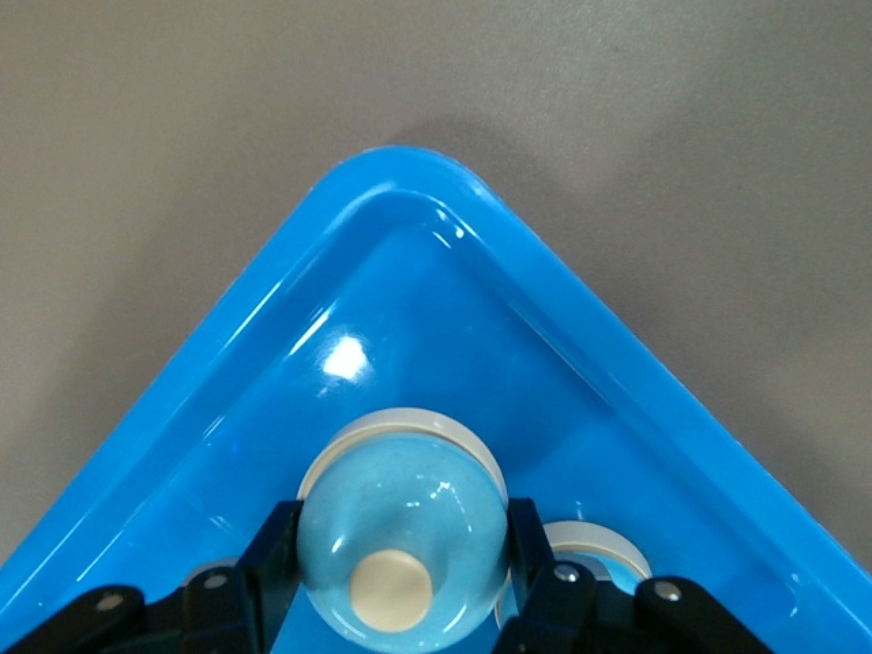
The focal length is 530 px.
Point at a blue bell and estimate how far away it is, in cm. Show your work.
Location: (408, 507)
Endpoints: (299, 530), (507, 530)
Size in pixels = 507 - 299 = 208 px
Actual size: about 5.3 cm
Distance = focal length * actual size / size in pixels = 530 * 5.3 / 208 = 13.5 cm
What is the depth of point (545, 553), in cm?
12.3
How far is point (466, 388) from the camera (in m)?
0.200
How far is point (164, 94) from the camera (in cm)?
19.4
